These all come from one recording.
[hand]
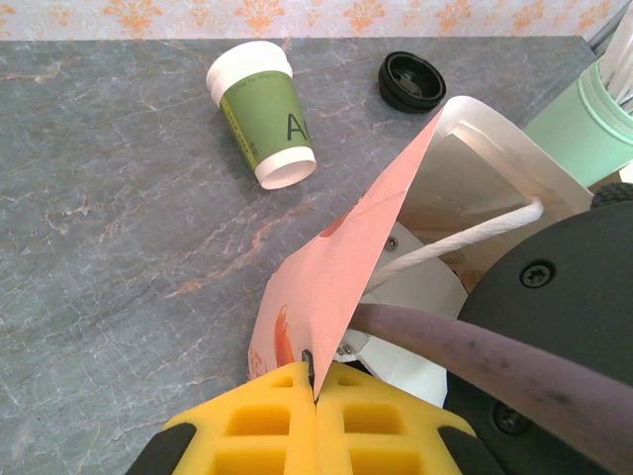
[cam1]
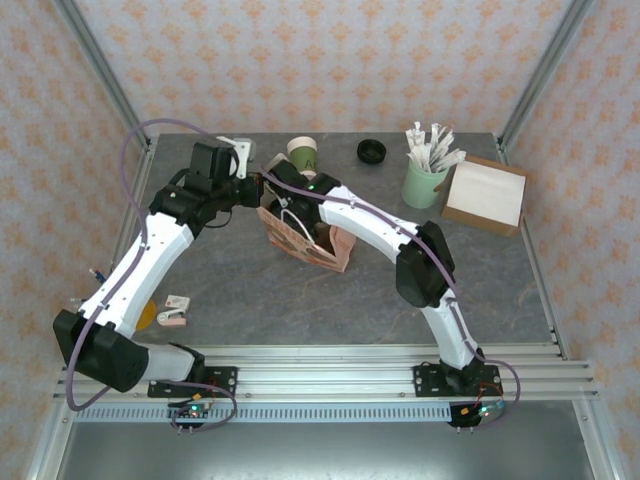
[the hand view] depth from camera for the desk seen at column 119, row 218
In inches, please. 14.5 in
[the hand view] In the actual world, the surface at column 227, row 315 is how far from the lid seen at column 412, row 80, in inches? 15.3 in
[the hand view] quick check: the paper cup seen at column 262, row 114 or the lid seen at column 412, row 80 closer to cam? the paper cup
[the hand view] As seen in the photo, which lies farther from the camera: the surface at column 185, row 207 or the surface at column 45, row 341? the surface at column 185, row 207
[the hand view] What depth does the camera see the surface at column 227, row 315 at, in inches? 14.1 in
